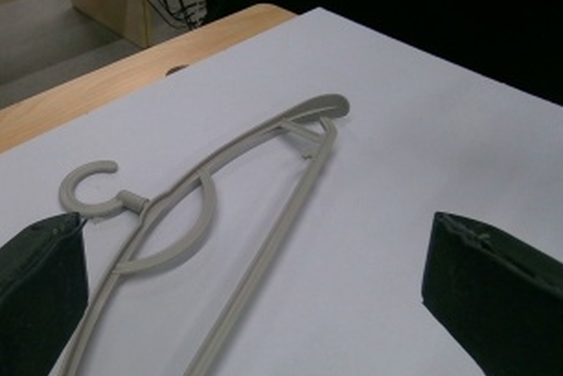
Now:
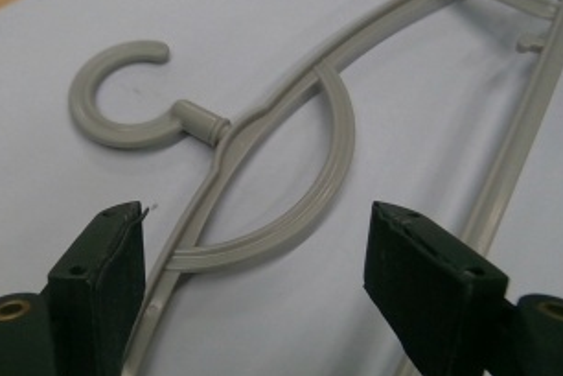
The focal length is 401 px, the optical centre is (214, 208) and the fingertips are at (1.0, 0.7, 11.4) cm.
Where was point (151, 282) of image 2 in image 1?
[103, 279]
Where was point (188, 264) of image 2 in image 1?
[124, 269]
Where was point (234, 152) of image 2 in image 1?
[150, 214]
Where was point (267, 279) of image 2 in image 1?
[169, 278]
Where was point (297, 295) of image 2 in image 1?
[184, 285]
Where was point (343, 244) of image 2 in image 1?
[211, 259]
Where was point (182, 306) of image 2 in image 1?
[120, 295]
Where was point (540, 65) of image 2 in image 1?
[310, 164]
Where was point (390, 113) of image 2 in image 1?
[239, 194]
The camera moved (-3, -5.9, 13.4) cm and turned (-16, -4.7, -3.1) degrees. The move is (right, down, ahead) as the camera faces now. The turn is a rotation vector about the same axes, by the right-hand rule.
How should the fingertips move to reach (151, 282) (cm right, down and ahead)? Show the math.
Match in image 1: (103, 279)
Lens distortion: small
With the camera's turn undone = (103, 279) rotated by (16, 4.7, 3.1) degrees = (138, 161)
Disparity in y = 161 - 282 = -121 px
Pixels from centre = 161 - 208 = -47 px
Depth = (focal length * move down - pixels from centre * move ahead) / disparity = (401 * (-5.9) - (-47) * 13.4) / (-121) = (-2365.9 - (-629.8)) / (-121) = -1736.1 / (-121) = 14.3 cm
Right of the camera = (x - centre x) * depth / focal length = (151 - 214) * 14.3 / 401 = -2.2 cm
Down from the camera = (y - centre y) * depth / focal length = (282 - 208) * 14.3 / 401 = 2.6 cm
From the fingertips = (right, down, depth) - fingertips = (-2.2, 2.6, 14.3) - (1.0, 0.7, 11.4) = (-3.2, 1.9, 2.9) cm
Between the fingers? no
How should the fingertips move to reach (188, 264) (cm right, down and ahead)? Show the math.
Match in image 1: (124, 269)
Lens distortion: small
With the camera's turn undone = (124, 269) rotated by (16, 4.7, 3.1) degrees = (158, 152)
Disparity in y = 152 - 264 = -112 px
Pixels from centre = 152 - 208 = -56 px
Depth = (focal length * move down - pixels from centre * move ahead) / disparity = (401 * (-5.9) - (-56) * 13.4) / (-112) = (-2365.9 - (-750.4)) / (-112) = -1615.5 / (-112) = 14.4 cm
Right of the camera = (x - centre x) * depth / focal length = (188 - 214) * 14.4 / 401 = -0.9 cm
Down from the camera = (y - centre y) * depth / focal length = (264 - 208) * 14.4 / 401 = 2.0 cm
From the fingertips = (right, down, depth) - fingertips = (-0.9, 2.0, 14.4) - (1.0, 0.7, 11.4) = (-1.9, 1.3, 3.0) cm
Between the fingers? no
